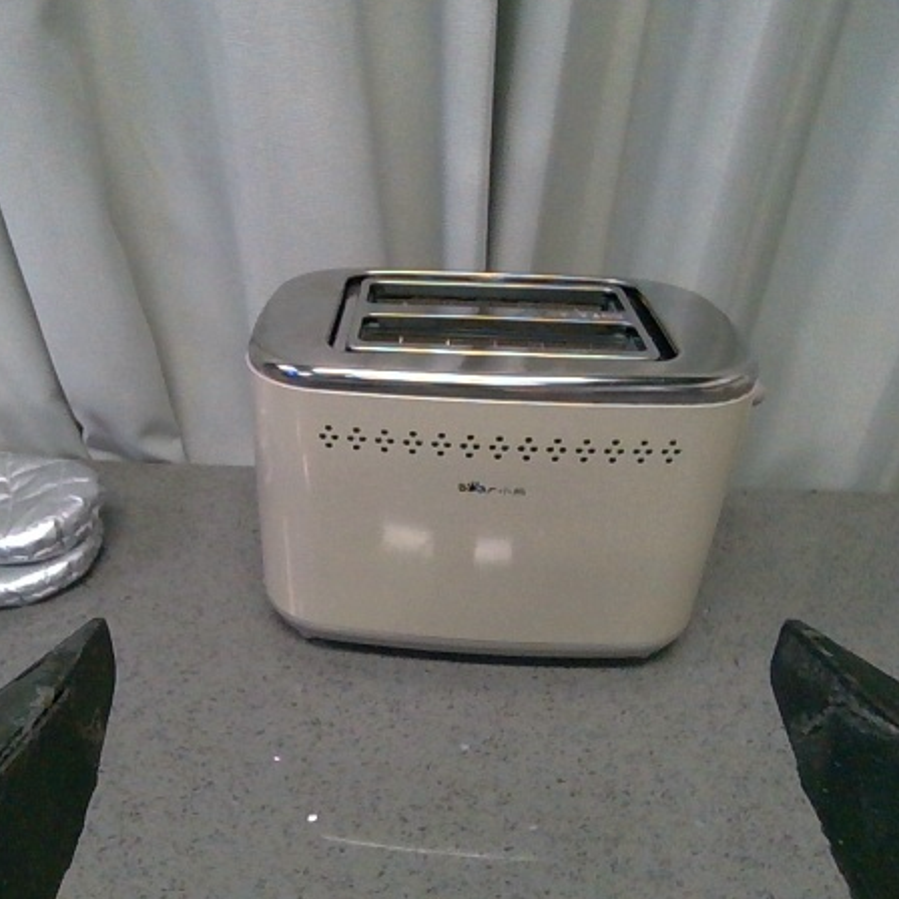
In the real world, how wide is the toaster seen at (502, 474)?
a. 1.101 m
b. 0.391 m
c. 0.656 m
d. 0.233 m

d

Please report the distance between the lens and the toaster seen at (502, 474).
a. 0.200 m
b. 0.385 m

b

